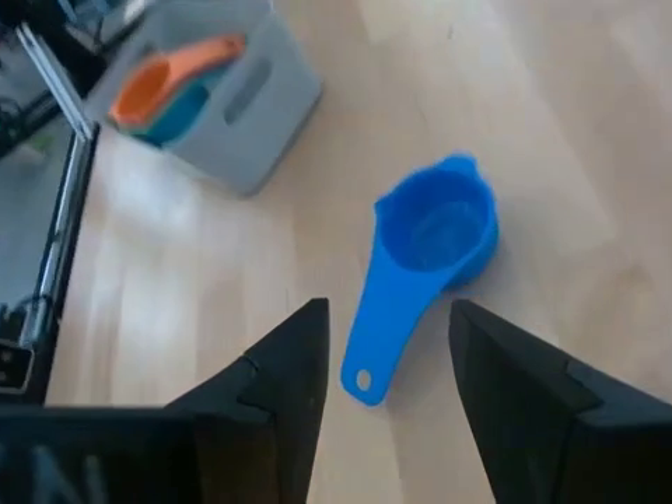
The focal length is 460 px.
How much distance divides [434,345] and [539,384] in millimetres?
180

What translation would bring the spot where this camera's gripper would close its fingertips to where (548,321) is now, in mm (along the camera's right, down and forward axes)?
(92, 15, 110)

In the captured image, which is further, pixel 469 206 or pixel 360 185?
pixel 360 185

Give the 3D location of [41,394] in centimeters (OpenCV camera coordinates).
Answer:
(-26.6, 12.8, 40.9)

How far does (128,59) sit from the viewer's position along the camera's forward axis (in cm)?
43.9

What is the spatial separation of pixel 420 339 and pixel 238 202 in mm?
202

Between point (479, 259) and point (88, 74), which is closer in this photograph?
point (479, 259)

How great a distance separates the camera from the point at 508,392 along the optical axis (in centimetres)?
7.7

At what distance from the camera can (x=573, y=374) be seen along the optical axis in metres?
0.07

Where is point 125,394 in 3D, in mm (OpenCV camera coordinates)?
(-165, 112, 356)

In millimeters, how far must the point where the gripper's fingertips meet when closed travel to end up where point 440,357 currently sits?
142

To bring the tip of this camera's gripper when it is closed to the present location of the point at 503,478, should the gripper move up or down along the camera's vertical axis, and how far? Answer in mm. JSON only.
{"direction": "down", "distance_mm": 21}

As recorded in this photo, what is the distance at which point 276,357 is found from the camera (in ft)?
0.25

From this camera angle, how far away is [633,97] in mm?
242

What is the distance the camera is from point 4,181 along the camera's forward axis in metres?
2.79

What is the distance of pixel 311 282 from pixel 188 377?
0.384 ft

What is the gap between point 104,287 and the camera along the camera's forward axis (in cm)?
43.1

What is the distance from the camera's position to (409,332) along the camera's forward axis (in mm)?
210

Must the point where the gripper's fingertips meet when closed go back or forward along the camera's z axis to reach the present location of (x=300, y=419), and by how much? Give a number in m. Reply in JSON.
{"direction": "back", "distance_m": 0.030}

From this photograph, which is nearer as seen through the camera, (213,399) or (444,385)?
(213,399)

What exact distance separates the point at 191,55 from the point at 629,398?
0.42m

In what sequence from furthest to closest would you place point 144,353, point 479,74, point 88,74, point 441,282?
point 88,74, point 144,353, point 479,74, point 441,282

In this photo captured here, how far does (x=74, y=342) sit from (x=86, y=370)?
4.0 cm

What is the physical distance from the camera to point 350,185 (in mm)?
322

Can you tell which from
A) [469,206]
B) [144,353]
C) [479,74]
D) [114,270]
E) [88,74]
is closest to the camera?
[469,206]

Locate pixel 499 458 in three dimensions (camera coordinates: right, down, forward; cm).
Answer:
(2.9, 3.7, 8.1)

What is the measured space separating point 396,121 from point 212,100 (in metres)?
0.13
